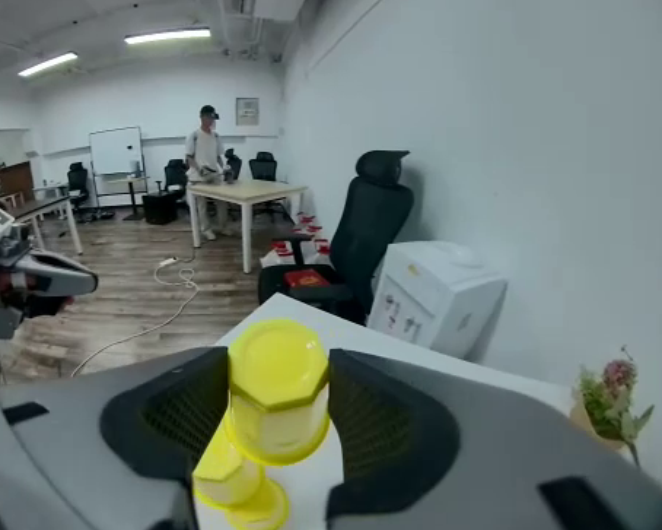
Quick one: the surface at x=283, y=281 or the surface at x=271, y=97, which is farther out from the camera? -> the surface at x=271, y=97
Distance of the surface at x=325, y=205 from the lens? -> around 2.11 metres
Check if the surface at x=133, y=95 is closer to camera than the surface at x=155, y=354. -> no
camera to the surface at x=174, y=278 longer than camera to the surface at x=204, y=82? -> no
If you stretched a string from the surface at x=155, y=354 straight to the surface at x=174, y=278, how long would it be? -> around 0.92 metres
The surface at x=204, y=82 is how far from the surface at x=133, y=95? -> around 1.49 metres
